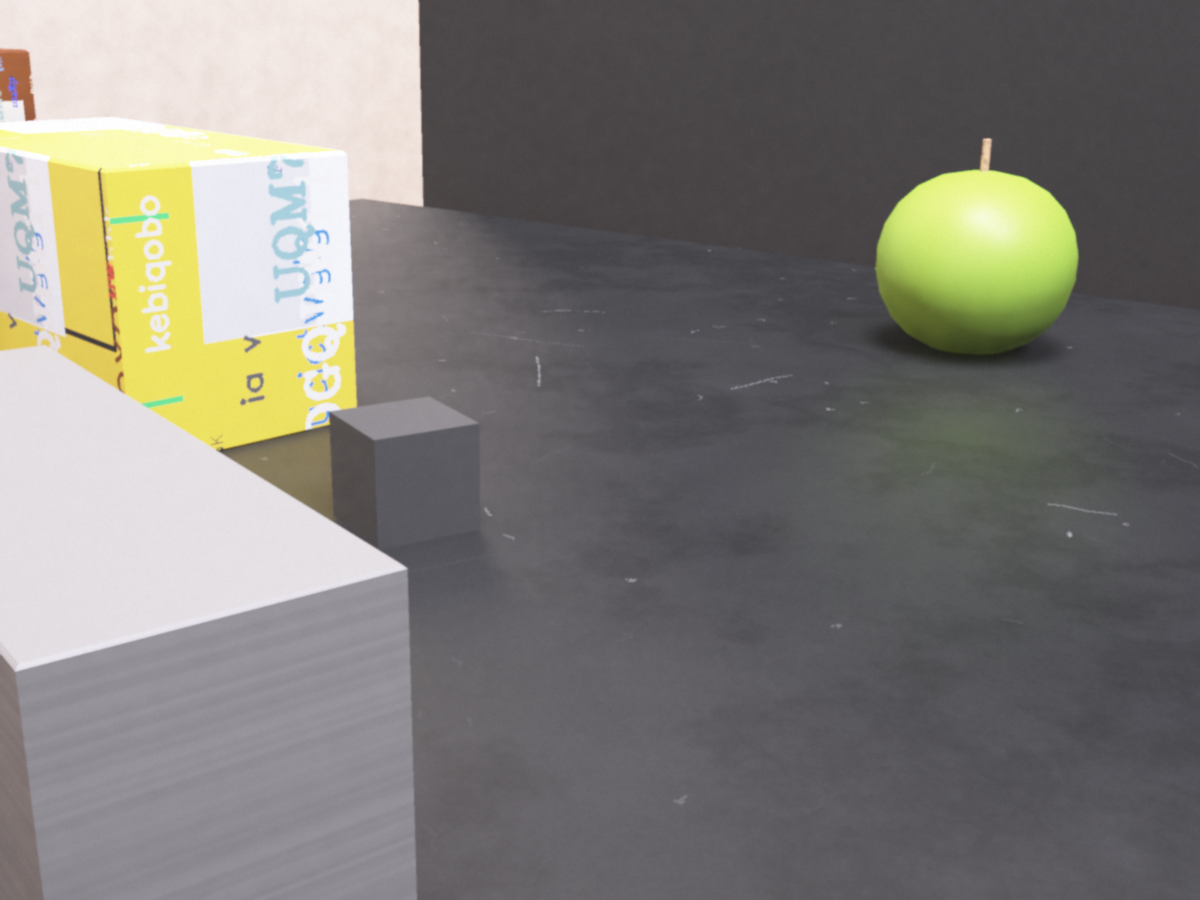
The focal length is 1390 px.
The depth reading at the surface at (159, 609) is 0.125 m.
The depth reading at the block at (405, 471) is 0.282 m.
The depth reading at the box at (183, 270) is 0.324 m.
